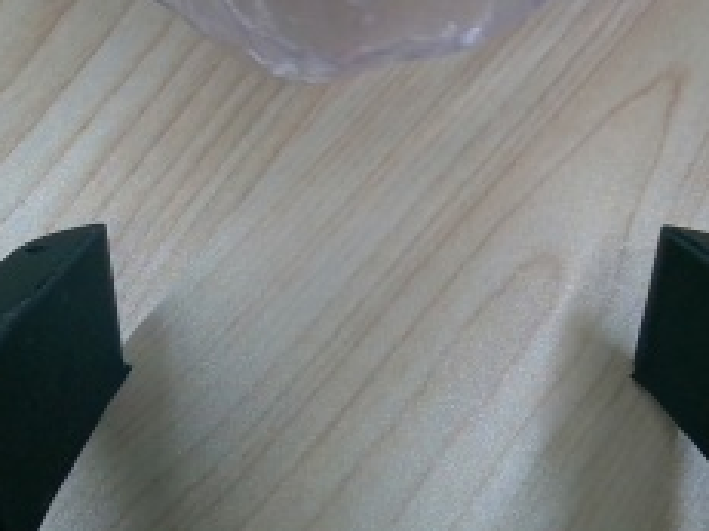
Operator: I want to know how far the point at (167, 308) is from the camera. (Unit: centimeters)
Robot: 10.4cm
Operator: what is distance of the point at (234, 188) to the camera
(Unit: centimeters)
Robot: 11.4cm
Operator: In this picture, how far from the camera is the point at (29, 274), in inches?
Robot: 3.0in
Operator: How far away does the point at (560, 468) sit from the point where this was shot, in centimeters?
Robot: 9.6cm
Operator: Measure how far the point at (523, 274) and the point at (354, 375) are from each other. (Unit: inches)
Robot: 1.3in
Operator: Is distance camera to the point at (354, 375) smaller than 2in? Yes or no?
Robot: no
